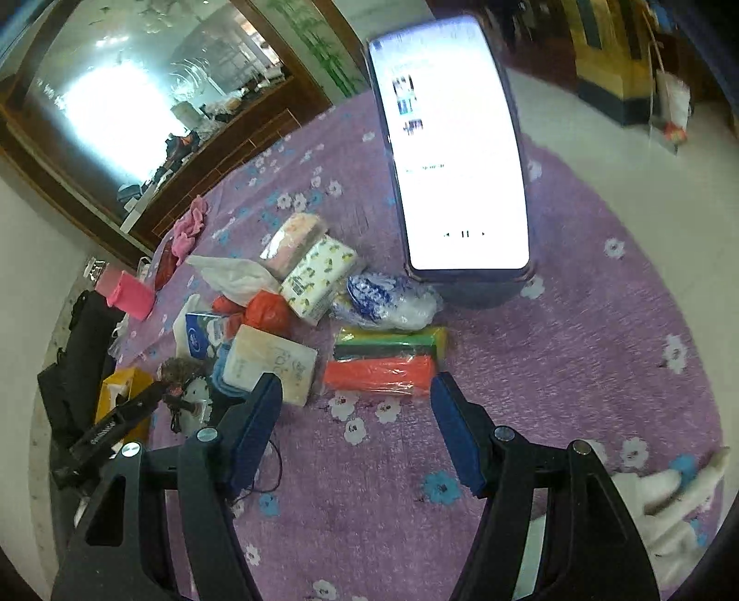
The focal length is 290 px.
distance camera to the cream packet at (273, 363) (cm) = 20.7
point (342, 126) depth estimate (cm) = 47.1
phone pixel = (455, 153)
